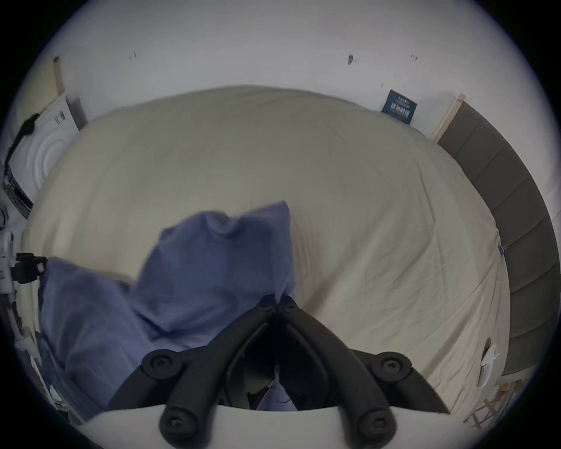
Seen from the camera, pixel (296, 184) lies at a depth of 22 centimetres.
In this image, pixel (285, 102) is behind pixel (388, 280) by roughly 22 centimetres.
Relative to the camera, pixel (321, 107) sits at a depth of 40 centimetres.
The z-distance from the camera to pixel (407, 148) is 36 centimetres.
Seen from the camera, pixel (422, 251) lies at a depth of 19 centimetres.
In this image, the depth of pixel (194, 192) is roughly 20 centimetres.
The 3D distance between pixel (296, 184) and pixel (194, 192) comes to 14 centimetres.
